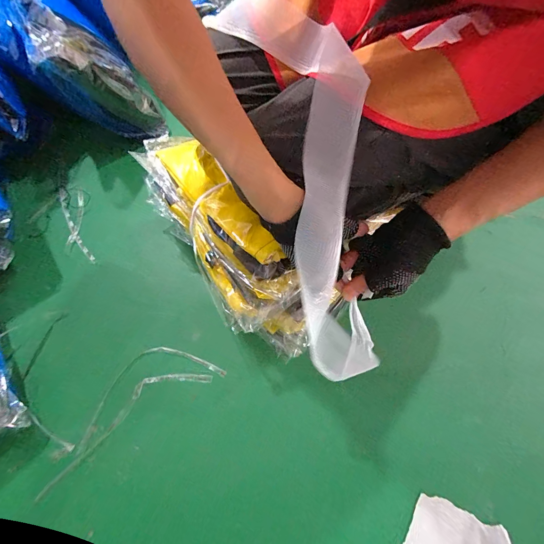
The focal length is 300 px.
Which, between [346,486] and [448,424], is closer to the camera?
[346,486]

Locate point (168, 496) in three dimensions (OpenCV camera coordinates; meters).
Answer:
(-0.133, 0.289, 0.387)

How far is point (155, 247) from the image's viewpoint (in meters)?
0.550

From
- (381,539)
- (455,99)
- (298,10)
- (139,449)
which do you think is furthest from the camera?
(139,449)

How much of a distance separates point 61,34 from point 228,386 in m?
0.612

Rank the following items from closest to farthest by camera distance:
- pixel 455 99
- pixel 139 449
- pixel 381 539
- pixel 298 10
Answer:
pixel 455 99
pixel 298 10
pixel 381 539
pixel 139 449

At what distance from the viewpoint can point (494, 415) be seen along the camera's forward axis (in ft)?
1.430

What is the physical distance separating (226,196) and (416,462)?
43.6cm

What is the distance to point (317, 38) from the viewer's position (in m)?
0.313

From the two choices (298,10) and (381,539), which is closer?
(298,10)

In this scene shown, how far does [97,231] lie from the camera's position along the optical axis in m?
0.567

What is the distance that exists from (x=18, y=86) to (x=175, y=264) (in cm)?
42.6

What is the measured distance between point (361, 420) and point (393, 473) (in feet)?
0.238

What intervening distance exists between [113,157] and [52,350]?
41.0 centimetres

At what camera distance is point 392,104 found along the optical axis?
27.0 cm

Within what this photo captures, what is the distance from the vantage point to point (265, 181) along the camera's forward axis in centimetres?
26.2

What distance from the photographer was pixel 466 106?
0.267m

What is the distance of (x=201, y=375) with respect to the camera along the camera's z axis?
0.453 metres

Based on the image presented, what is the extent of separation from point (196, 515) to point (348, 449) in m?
0.211

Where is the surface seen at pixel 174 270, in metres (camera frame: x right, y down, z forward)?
(-0.173, -0.003, 0.530)

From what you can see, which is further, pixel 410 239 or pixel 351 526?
pixel 351 526

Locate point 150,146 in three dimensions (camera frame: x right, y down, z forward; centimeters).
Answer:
(-17.7, -18.2, 43.6)

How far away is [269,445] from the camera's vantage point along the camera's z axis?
411 mm
